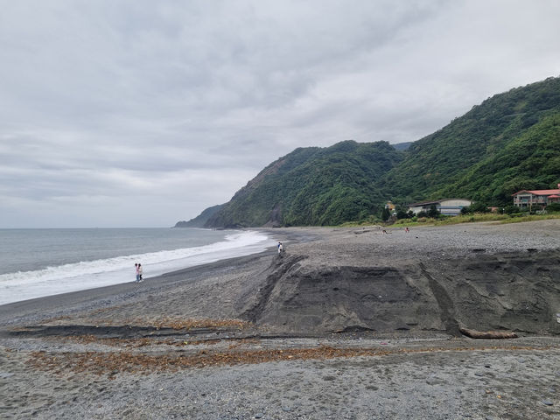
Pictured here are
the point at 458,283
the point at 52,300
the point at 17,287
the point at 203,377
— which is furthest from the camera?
the point at 17,287

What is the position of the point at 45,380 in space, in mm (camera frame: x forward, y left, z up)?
(6875, 5765, -4192)

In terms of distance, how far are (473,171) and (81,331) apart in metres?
69.8

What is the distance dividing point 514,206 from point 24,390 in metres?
50.9

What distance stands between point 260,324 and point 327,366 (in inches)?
154

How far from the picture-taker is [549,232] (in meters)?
16.6

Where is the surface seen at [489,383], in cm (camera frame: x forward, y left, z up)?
(512, -384, -318)

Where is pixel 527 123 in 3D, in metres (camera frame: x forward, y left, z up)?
(70.12, -62.10, 21.65)

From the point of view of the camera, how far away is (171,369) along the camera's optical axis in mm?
6906

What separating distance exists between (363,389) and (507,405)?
2.19 m

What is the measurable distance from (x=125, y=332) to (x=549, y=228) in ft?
80.2

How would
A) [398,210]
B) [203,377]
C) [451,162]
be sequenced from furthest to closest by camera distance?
[451,162] > [398,210] > [203,377]

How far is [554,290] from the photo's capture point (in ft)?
31.0

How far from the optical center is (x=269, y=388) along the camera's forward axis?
556 centimetres

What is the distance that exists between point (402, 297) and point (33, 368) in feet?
36.7

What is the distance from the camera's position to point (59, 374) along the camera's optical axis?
7.14 m

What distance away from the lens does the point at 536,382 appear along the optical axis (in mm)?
5094

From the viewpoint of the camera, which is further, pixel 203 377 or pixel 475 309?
pixel 475 309

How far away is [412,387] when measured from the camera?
17.1 ft

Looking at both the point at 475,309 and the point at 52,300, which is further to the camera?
the point at 52,300

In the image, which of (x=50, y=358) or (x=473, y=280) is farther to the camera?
(x=473, y=280)

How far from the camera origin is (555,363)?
5.98 m

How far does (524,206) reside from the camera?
39.6m
